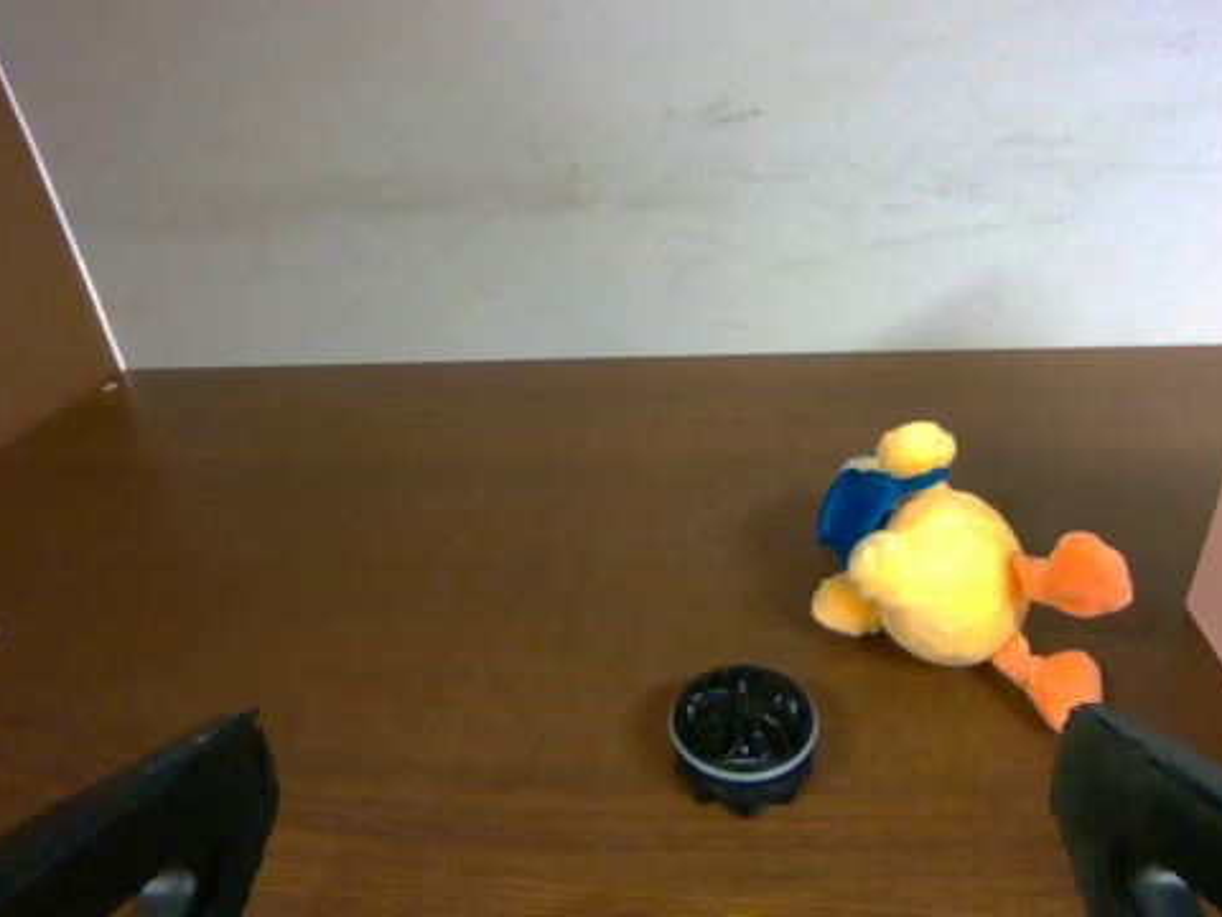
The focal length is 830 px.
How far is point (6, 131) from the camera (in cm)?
58.2
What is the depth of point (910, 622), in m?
0.310
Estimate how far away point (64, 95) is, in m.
0.580
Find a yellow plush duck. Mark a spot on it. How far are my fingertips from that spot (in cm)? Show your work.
Where the fingertips would meet: pixel (662, 753), depth ~ 9.5 cm
Yellow plush duck: pixel (940, 582), depth ~ 30.5 cm
Ahead = object depth - fingertip depth = 30.5 - 9.5 = 21.0 cm
Right of the fingertips ~ 10.1 cm
Down from the fingertips ~ 1.1 cm
Total distance = sqrt(ahead**2 + right**2 + down**2) = sqrt(21.0**2 + 10.1**2 + 1.1**2) = 23.3 cm
